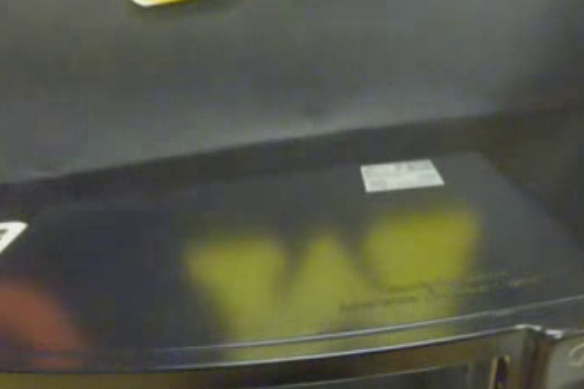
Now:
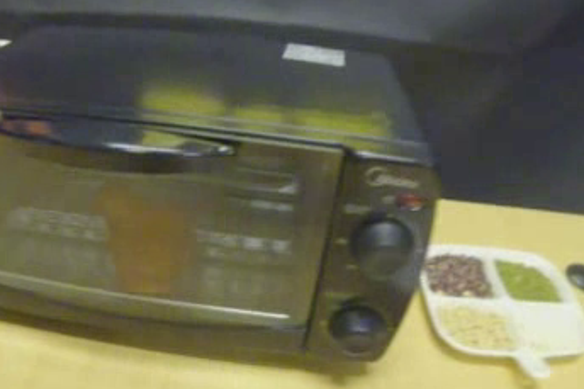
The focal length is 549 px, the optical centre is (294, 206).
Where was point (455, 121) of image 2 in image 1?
[548, 187]
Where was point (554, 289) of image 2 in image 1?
out of view
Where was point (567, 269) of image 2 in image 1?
out of view
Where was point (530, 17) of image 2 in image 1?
out of view
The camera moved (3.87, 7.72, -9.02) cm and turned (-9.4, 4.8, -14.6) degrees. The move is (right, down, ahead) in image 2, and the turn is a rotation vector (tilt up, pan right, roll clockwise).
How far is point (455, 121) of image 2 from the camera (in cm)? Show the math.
Match in image 1: (548, 187)
Lens distortion: too large to triangulate
Estimated depth ≈ 69.0 cm
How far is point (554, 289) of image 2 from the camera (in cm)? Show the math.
Match in image 1: out of view, so can't triangulate
Estimated depth ≈ 48.3 cm
